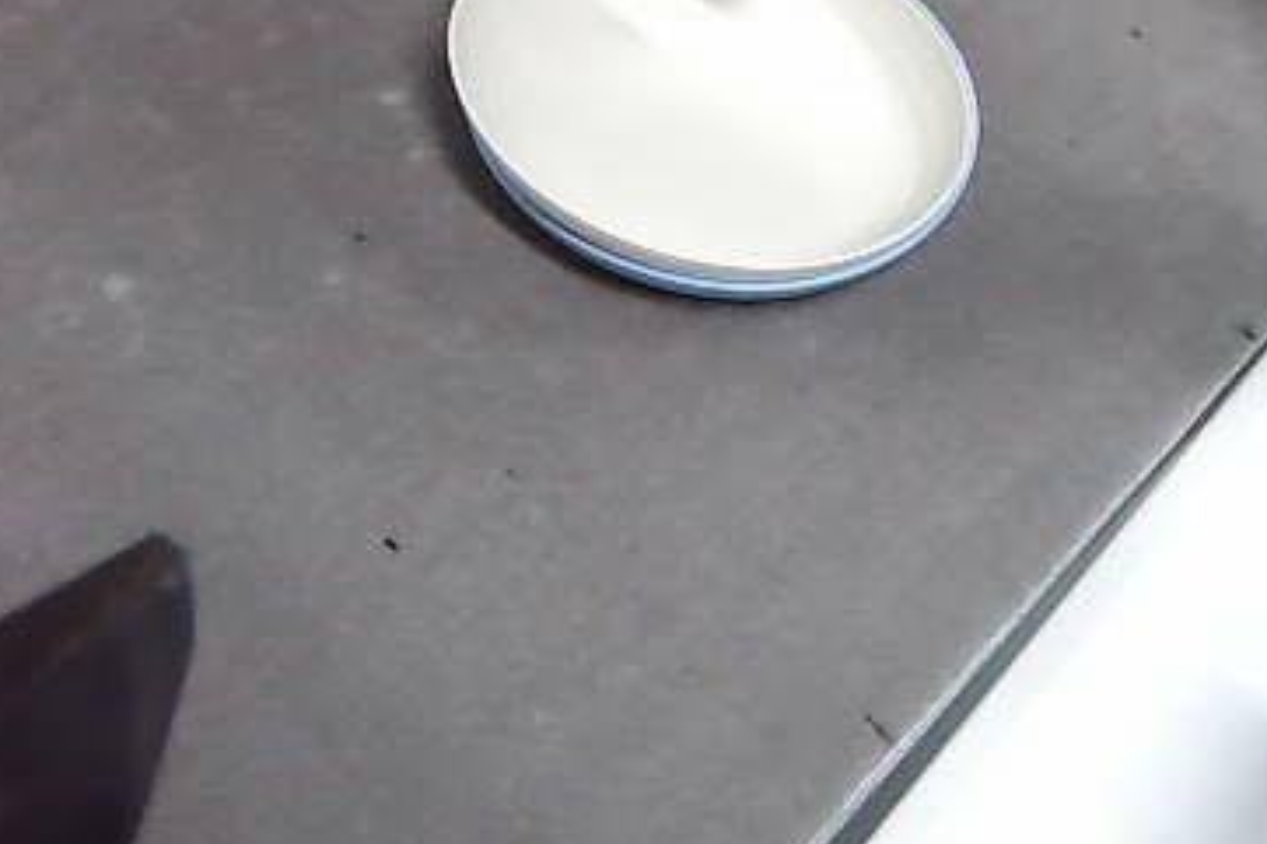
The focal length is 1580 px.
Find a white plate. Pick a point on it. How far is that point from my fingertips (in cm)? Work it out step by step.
Where the fingertips would meet: at (798, 572), depth ≈ 12.3 cm
White plate: at (733, 127), depth ≈ 61.8 cm
Forward = object depth − fingertip depth = 61.8 − 12.3 = 49.5 cm
Right of the fingertips ≈ -2.2 cm
Down from the fingertips ≈ -5.4 cm
Distance = √(forward² + right² + down²) = √(49.5² + (-2.2)² + (-5.4)²) = 49.8 cm
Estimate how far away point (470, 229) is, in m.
0.58
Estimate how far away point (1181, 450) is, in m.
0.57
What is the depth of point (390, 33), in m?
0.63
